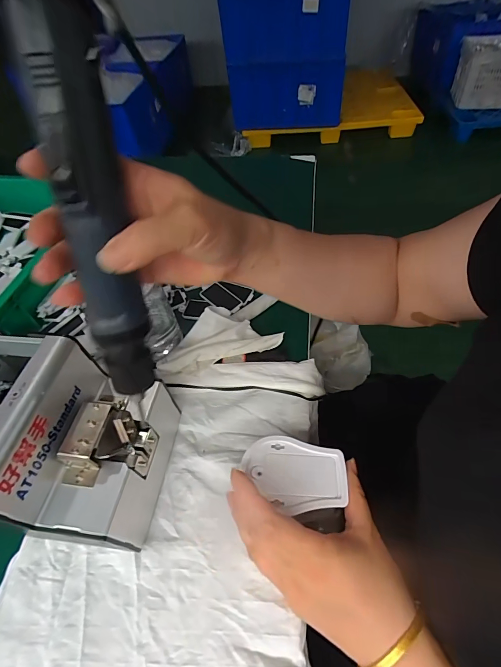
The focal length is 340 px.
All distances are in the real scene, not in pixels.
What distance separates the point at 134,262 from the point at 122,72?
211.2 centimetres

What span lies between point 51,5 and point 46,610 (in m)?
0.415

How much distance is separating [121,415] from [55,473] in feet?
0.208

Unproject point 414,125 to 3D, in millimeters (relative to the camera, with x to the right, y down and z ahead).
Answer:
(995, -1266, 1928)

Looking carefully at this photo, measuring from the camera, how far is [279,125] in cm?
193.7

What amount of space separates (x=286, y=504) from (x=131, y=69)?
2.221 m

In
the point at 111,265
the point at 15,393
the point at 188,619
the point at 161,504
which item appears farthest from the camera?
the point at 161,504

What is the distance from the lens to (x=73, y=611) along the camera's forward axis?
30.3 centimetres

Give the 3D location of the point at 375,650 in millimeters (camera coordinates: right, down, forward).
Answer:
(80, 199, 233)

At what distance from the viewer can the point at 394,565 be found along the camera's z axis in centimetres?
25.4

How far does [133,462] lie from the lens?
0.292m

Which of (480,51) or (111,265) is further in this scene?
(480,51)

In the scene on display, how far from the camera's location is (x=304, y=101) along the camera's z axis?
5.895 feet

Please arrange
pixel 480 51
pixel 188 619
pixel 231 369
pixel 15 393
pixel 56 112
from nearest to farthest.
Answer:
pixel 56 112
pixel 15 393
pixel 188 619
pixel 231 369
pixel 480 51

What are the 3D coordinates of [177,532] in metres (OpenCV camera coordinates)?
(-0.064, 0.176, 0.327)

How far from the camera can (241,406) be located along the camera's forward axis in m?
0.386

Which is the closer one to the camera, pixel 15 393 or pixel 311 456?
pixel 15 393

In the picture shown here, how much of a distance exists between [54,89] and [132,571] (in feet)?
1.163

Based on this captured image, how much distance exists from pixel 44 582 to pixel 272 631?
0.195 metres

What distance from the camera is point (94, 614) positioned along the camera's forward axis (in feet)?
0.984

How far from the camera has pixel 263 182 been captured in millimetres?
817

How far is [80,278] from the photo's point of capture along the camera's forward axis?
22.9cm

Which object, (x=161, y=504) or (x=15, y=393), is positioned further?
(x=161, y=504)
